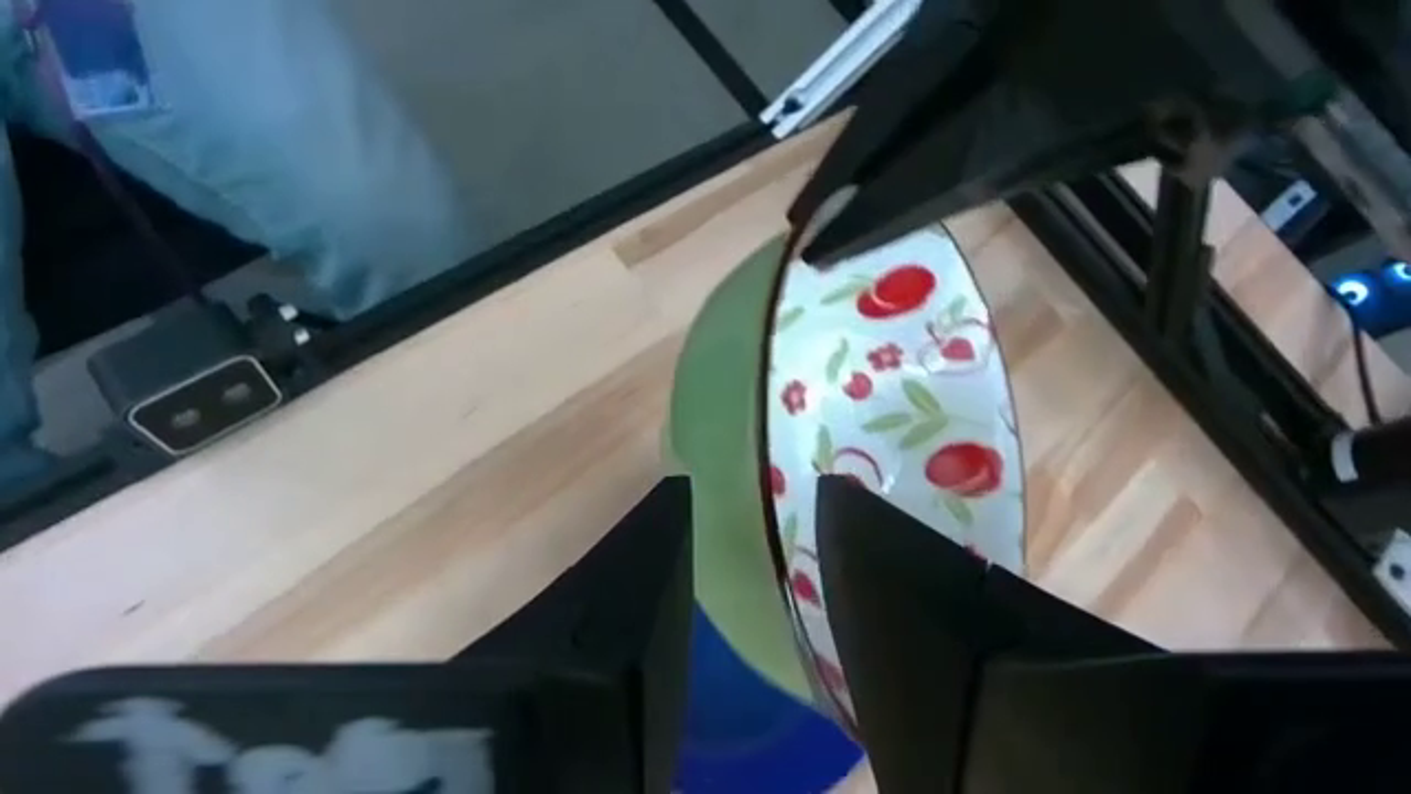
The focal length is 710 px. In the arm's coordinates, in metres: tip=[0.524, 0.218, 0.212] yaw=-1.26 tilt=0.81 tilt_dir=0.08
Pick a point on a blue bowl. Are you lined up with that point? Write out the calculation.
Blue bowl: pixel (766, 748)
Where the gripper would land if it went straight down: (756, 529)
Offset right in the picture ≈ 0.067 m
Offset up in the picture ≈ -0.040 m
Picture right, in the arm's axes = (cos(yaw), sin(yaw)) = (cos(-1.26), sin(-1.26)) = (0.306, -0.952)
Picture up, in the arm's axes = (-sin(yaw), cos(yaw)) = (0.952, 0.306)
Move = offset right × picture right + offset up × picture up = 0.067 × (0.306, -0.952) + (-0.040) × (0.952, 0.306) = (-0.018, -0.076) m
Target = tip + move = (0.524, 0.218) + (-0.018, -0.076) = (0.506, 0.142) m
Distance to move = √((-0.018)² + (-0.076)²) = 0.078 m
Lined up (within 0.02 m)? 0.078 ≥ 0.02, so no
